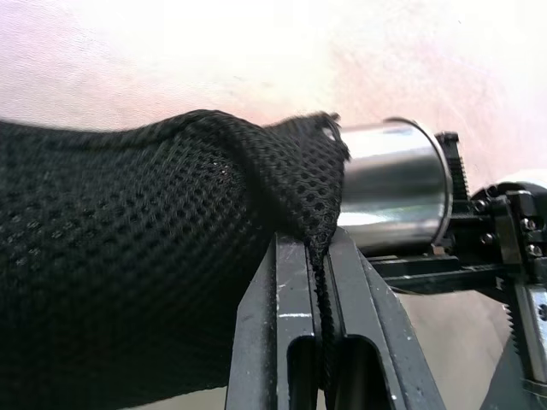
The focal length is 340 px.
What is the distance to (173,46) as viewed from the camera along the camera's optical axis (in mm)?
153

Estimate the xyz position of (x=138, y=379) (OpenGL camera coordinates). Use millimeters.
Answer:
(-35, -45, -87)

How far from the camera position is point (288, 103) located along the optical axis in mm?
181

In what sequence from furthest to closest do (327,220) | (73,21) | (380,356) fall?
(73,21) → (327,220) → (380,356)

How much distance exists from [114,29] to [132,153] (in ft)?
0.26

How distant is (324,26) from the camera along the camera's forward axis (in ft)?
0.64

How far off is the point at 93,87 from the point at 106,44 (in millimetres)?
19

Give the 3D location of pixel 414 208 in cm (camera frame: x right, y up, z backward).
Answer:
(4.4, -0.1, -10.4)

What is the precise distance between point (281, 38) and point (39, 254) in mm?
158

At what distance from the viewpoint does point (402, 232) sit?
10.5cm

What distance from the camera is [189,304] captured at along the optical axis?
0.280ft

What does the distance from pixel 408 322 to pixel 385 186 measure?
0.05 meters

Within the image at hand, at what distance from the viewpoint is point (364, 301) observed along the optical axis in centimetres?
6.0

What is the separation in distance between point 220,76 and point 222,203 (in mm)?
96

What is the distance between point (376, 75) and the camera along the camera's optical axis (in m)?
0.21

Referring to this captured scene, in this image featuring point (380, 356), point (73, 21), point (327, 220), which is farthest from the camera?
point (73, 21)

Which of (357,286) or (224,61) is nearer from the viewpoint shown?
(357,286)

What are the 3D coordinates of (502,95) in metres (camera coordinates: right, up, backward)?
(0.183, 0.089, -0.266)

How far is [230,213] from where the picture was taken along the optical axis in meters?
0.09

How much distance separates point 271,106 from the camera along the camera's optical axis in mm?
175

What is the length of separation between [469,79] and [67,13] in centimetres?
25.4

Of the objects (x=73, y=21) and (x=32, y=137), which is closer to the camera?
(x=32, y=137)

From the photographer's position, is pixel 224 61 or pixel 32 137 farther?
pixel 224 61
